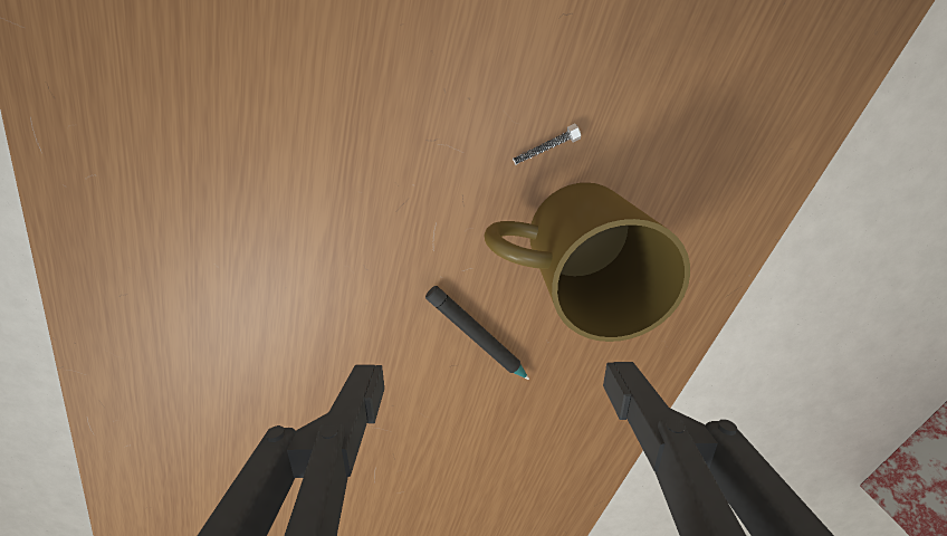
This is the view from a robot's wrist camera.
How far must I push the gripper forward so the fingertips line up with the bolt? Tell me briefly.

The approach depth from the fingertips to the bolt is about 14.6 cm.

aligned with the bolt within 5 cm?

No.

If the end effector should aim straight at the spot at (220, 87), what in-plane move is needed? Tell me briefly.

You point straight at the spot at (220, 87) after moving 16.3 cm left and 10.2 cm up.

Quick one: depth of the mug? Tell me briefly.

From where the picture was taken, the mug is about 28.9 cm away.

